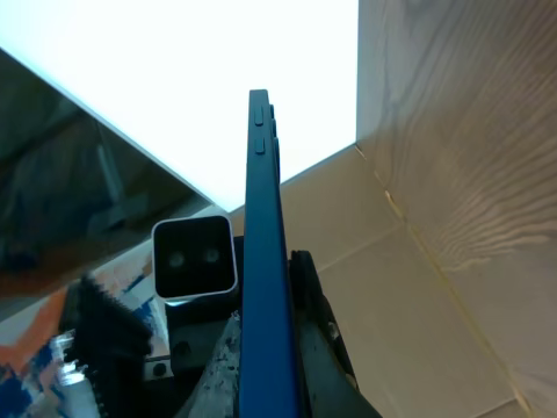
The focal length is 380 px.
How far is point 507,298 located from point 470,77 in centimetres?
34.2

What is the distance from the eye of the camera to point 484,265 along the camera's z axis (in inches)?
21.91

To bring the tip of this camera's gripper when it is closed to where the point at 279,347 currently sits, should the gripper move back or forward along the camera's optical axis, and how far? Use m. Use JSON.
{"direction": "back", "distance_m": 0.028}

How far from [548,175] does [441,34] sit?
0.517 feet

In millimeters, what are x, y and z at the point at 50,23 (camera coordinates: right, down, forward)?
(-207, -168, 327)

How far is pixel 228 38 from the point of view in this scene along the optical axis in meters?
0.436

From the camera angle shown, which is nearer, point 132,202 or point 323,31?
point 323,31

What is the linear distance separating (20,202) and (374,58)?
2.689 feet

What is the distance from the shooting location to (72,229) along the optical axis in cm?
87.5

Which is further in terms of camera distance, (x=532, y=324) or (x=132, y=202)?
(x=132, y=202)

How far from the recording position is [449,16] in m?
0.333

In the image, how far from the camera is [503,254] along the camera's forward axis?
1.579 ft

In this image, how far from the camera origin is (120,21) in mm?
357

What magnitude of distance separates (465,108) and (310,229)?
53.4cm

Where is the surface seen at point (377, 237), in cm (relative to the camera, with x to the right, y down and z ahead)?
(22.1, 6.4, 85.8)

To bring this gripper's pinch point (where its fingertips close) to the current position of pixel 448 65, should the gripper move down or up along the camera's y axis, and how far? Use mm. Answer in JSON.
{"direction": "up", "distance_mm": 175}

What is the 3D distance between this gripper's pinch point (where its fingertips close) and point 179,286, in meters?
0.101

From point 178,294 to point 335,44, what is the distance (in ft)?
1.516

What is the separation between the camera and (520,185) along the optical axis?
0.369 meters

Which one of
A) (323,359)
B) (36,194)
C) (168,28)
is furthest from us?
(36,194)

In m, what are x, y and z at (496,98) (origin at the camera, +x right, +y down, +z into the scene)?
(0.188, -0.096, 0.334)

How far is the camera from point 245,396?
0.060 m

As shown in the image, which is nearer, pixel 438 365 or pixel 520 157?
pixel 520 157

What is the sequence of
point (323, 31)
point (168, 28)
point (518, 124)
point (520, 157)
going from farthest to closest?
point (323, 31), point (168, 28), point (520, 157), point (518, 124)

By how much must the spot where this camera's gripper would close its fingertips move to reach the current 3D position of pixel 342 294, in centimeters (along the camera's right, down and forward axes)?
(14.6, 15.4, 74.8)

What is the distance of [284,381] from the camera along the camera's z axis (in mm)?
62

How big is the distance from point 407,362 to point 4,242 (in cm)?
95.4
